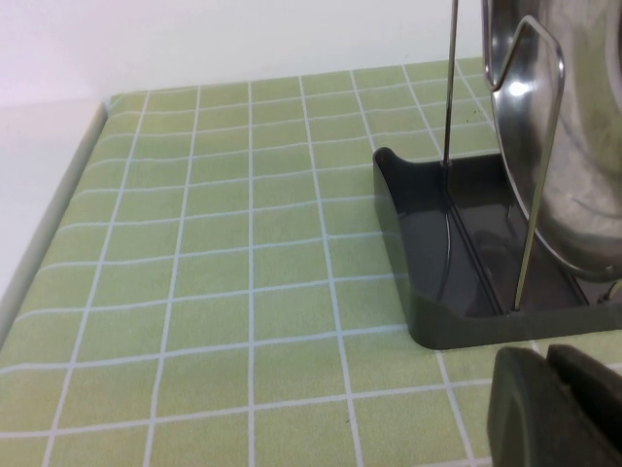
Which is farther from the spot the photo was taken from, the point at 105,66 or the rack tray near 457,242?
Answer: That would be the point at 105,66.
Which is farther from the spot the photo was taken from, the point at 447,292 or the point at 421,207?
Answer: That would be the point at 421,207.
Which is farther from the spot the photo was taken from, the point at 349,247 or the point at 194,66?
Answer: That would be the point at 194,66.
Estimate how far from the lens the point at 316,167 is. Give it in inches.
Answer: That's 18.6 inches.
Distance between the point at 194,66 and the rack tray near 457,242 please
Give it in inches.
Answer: Just about 13.8 inches.
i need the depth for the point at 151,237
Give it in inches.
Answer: Estimated at 16.5 inches.
